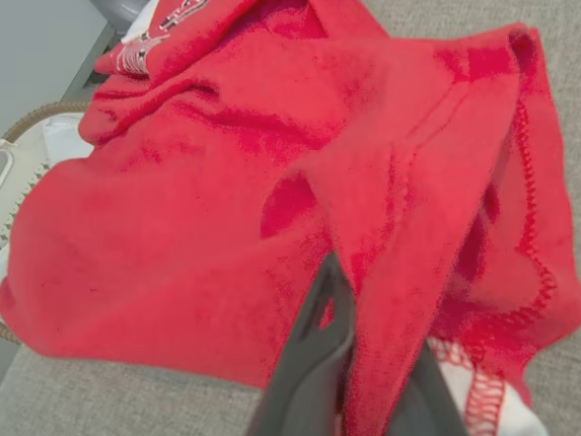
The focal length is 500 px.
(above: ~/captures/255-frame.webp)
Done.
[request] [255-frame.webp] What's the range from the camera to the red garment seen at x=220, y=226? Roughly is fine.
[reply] Roughly 0.17 m.
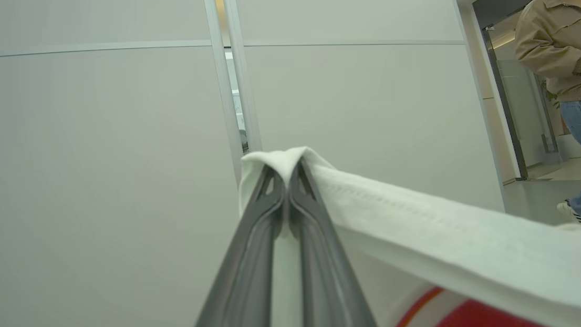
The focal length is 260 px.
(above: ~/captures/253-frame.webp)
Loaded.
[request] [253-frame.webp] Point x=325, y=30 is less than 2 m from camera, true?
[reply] Yes.
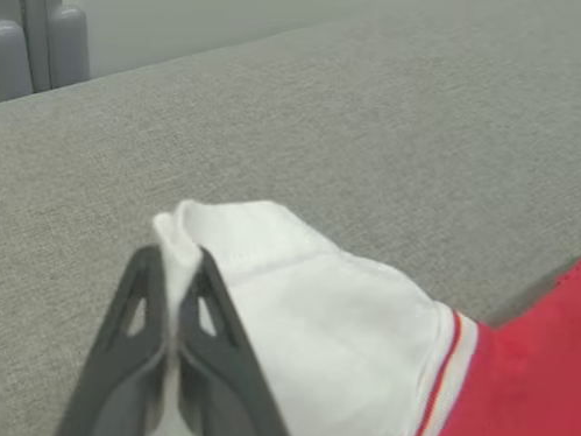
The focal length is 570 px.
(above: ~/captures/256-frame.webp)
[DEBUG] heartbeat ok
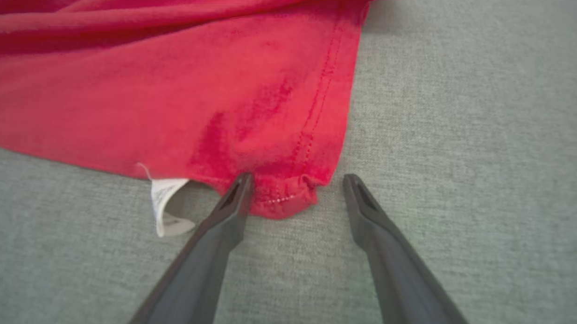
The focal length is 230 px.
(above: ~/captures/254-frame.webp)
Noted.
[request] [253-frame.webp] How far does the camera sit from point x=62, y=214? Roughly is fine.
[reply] 0.54 m or so.
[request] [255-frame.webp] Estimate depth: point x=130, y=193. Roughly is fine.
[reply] About 0.19 m from the camera.
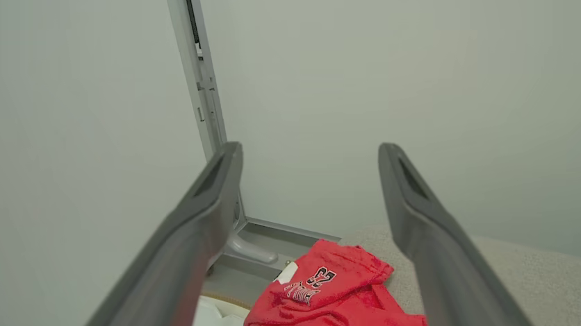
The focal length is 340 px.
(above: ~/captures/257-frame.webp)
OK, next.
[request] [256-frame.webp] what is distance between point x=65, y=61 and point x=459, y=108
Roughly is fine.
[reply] Estimated: 0.42 m.
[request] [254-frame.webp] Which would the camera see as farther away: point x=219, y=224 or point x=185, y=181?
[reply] My answer is point x=185, y=181.
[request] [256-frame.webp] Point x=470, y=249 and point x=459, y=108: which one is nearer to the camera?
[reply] Point x=470, y=249 is closer.
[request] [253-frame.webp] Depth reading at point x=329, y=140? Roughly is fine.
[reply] Estimated at 0.77 m.
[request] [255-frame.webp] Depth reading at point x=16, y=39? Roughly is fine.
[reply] It's 0.55 m away.
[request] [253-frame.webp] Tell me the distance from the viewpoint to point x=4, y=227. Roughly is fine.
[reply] It's 0.50 m away.
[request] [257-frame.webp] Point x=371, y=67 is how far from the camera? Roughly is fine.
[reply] 0.66 m.
